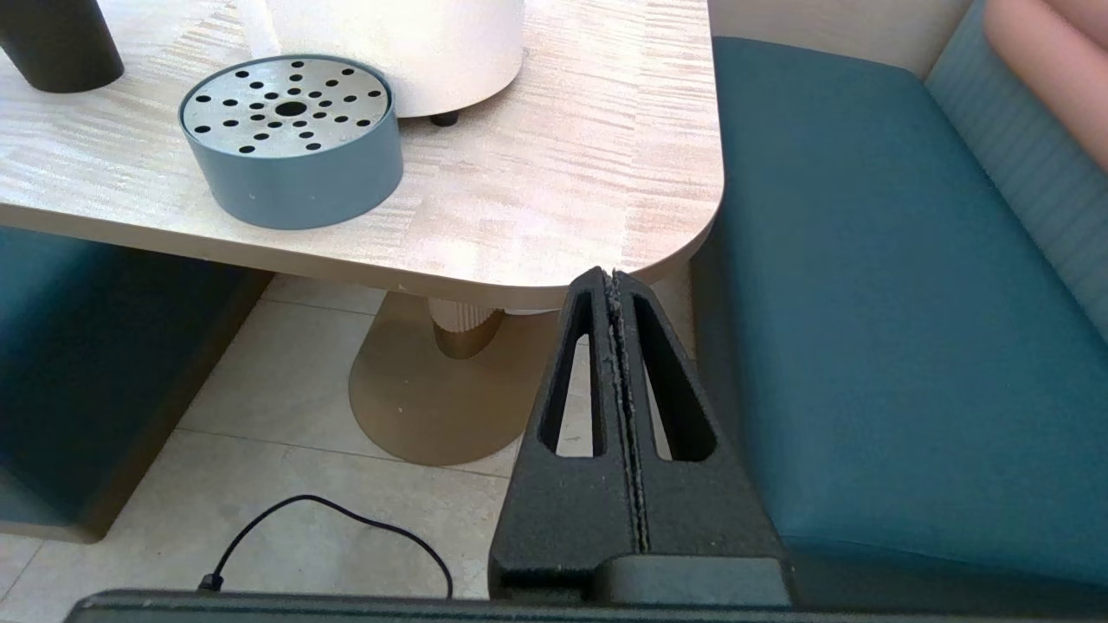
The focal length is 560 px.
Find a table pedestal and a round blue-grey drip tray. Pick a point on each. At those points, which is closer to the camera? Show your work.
Table pedestal: at (440, 403), depth ≈ 109.9 cm
Round blue-grey drip tray: at (286, 118), depth ≈ 32.0 cm
Compare the depths: 32.0 < 109.9
Closer to the camera: round blue-grey drip tray
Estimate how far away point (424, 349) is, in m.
1.178
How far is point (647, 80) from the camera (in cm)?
49.4
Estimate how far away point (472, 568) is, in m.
0.912
